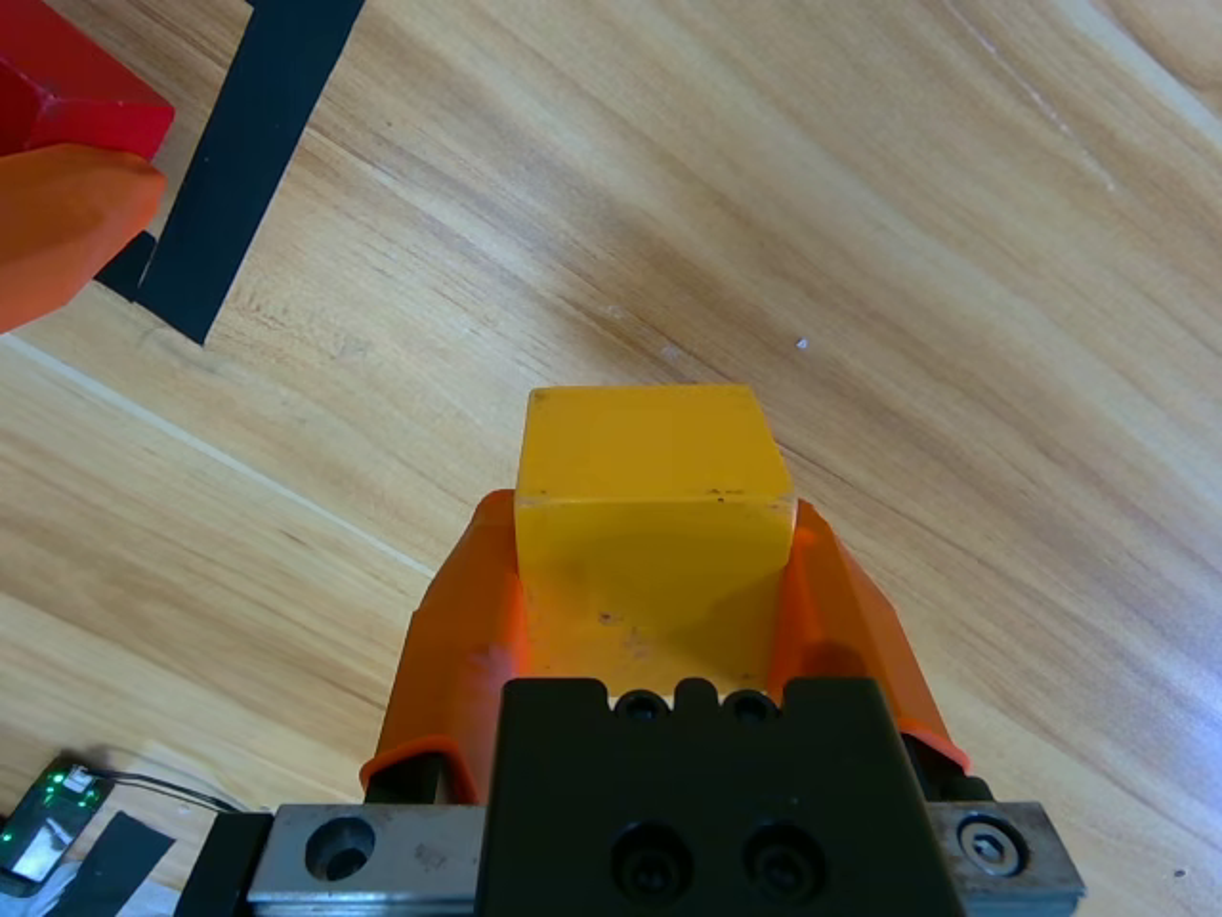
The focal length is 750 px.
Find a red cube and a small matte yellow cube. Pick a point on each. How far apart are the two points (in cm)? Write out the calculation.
Red cube: pixel (65, 94), depth ≈ 13.8 cm
Small matte yellow cube: pixel (655, 505), depth ≈ 10.9 cm
Difference across the image ≈ 13.2 cm
Depth difference = 13.8 − 10.9 = 2.9 cm
Straight-line distance = √(difference across the image² + depth difference²) = √(13.2² + 2.9²) = 13.5 cm
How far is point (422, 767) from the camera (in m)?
0.085
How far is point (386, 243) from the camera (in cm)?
19.0
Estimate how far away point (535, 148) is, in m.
0.178
